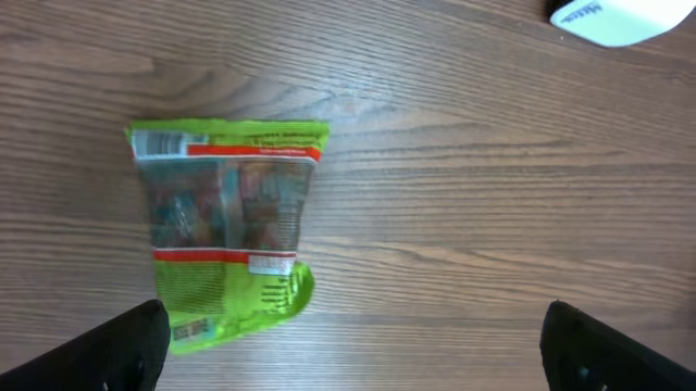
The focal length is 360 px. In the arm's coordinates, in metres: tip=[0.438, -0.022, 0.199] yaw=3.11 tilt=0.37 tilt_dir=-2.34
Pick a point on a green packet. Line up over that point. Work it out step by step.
Green packet: at (225, 169)
Going straight down, the gripper lands at: (291, 205)
Offset right in the picture ~ -0.043 m
Offset up in the picture ~ 0.023 m
Picture right, in the arm's axes = (cos(yaw), sin(yaw)) = (cos(3.11), sin(3.11)) = (-1.000, 0.032)
Picture up, in the arm's axes = (-sin(yaw), cos(yaw)) = (-0.032, -1.000)
Move = offset right * picture right + offset up * picture up = -0.043 * (-1.000, 0.032) + 0.023 * (-0.032, -1.000) = (0.042, -0.024) m
New position = tip + move = (0.438, -0.022) + (0.042, -0.024) = (0.480, -0.046) m
Length of the move = sqrt(0.042**2 + (-0.024)**2) = 0.048 m
Lined up already (within 0.02 m)? 0.048 >= 0.02, so no
